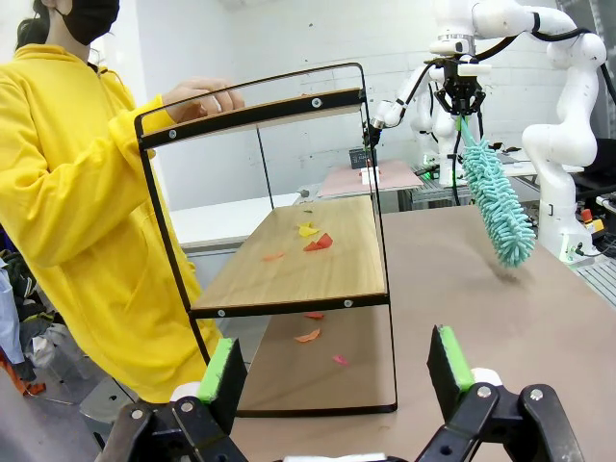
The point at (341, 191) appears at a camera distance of 76.3 inches.
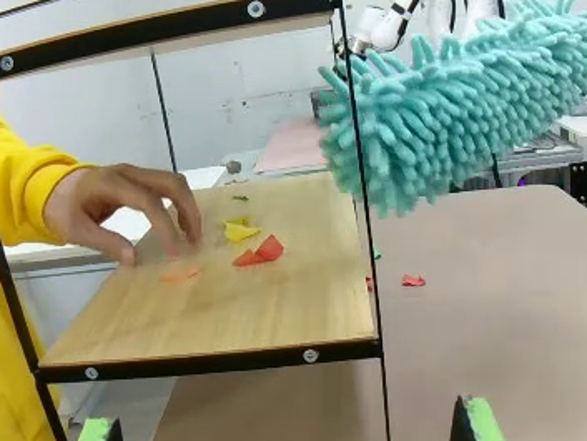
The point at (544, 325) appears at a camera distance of 23.9 inches.
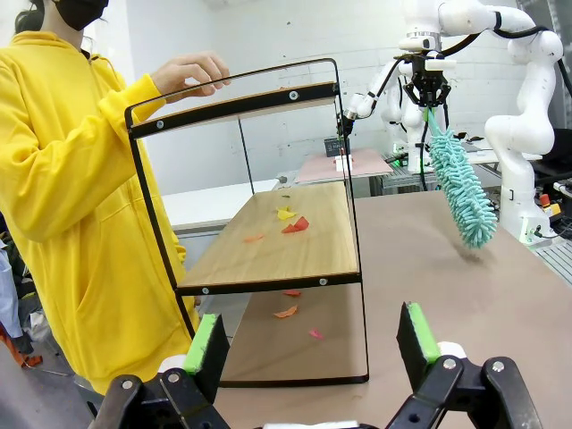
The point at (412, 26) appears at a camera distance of 25.9 inches.
